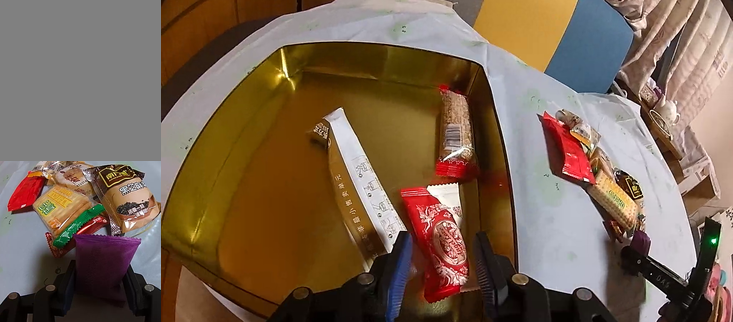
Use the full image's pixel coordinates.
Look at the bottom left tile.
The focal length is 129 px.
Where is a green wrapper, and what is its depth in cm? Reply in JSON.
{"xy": [79, 225], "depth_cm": 12.1}
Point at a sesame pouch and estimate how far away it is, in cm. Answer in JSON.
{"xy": [131, 198], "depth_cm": 12.9}
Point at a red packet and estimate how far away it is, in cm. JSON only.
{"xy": [26, 194], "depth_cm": 17.7}
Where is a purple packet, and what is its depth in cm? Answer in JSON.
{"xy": [103, 263], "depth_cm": 9.2}
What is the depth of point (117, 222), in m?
0.127
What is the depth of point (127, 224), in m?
0.123
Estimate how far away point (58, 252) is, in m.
0.133
